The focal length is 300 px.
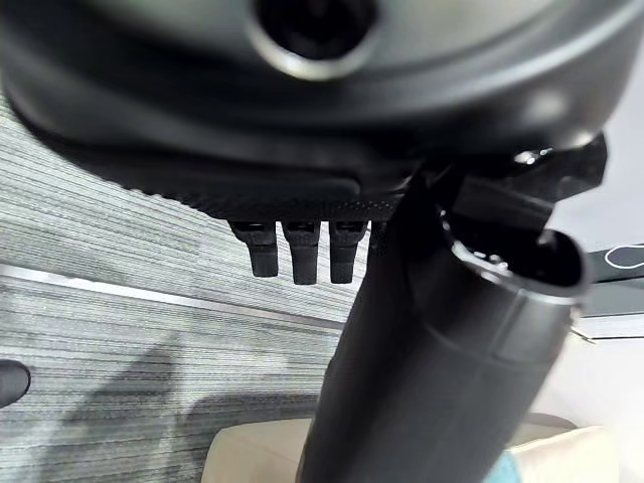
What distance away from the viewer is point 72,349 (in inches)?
18.90

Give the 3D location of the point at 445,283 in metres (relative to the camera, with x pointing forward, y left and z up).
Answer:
(0.066, -0.024, -0.007)

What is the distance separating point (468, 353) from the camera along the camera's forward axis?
67mm

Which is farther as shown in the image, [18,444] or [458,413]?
[18,444]

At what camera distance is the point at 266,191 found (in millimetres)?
67

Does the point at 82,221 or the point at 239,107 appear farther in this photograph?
the point at 82,221

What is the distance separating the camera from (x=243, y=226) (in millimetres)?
117

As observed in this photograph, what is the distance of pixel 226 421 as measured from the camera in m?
0.616

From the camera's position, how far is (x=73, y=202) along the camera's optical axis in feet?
1.599

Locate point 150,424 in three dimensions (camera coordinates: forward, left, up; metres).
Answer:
(0.536, 0.328, -0.301)

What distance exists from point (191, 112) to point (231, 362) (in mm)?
657

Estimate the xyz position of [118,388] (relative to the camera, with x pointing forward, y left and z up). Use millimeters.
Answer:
(511, 366, -227)

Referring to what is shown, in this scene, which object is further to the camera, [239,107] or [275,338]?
[275,338]

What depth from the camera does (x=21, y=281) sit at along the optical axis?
450 mm

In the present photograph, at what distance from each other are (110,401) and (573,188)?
662mm

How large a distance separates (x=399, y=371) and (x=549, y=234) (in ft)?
0.153

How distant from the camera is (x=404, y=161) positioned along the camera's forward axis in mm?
62

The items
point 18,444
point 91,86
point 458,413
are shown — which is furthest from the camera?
point 18,444

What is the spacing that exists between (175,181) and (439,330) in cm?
6.5

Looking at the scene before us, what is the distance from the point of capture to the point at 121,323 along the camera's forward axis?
522mm

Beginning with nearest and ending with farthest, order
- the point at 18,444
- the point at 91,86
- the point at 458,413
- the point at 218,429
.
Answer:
1. the point at 91,86
2. the point at 458,413
3. the point at 18,444
4. the point at 218,429

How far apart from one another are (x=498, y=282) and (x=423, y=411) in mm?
37

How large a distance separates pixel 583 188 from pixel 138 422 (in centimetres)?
67.9
